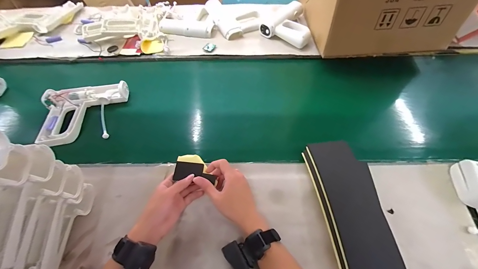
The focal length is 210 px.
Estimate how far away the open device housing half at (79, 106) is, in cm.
58.6
